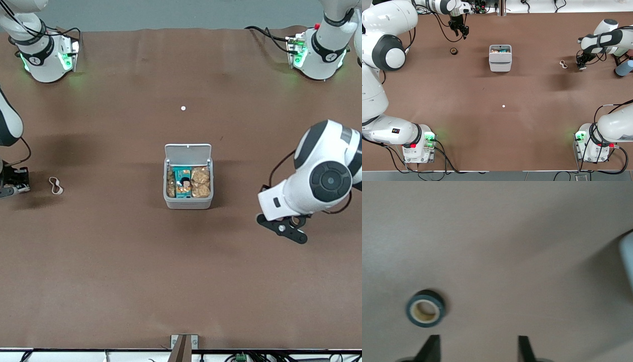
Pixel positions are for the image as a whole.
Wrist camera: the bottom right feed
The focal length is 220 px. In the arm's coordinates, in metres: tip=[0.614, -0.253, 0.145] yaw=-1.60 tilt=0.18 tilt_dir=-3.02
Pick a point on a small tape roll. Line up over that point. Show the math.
Small tape roll: at (425, 308)
Where the gripper would land: (481, 289)
Error right in the picture ~ -0.083 m
Error up in the picture ~ -0.028 m
Picture right, in the arm's axes = (cos(yaw), sin(yaw)) = (cos(-1.60), sin(-1.60)) = (-0.029, -1.000)
Picture up, in the arm's axes = (-sin(yaw), cos(yaw)) = (1.000, -0.029)
Move = error right * picture right + error up * picture up = -0.083 * (-0.029, -1.000) + (-0.028) * (1.000, -0.029) = (-0.026, 0.084) m
Goal = tip + move = (0.614, -0.253) + (-0.026, 0.084) = (0.588, -0.169) m
Distance to move = sqrt((-0.026)**2 + 0.084**2) = 0.088 m
Lined up to begin with (within 0.02 m)? 0.088 >= 0.02, so no
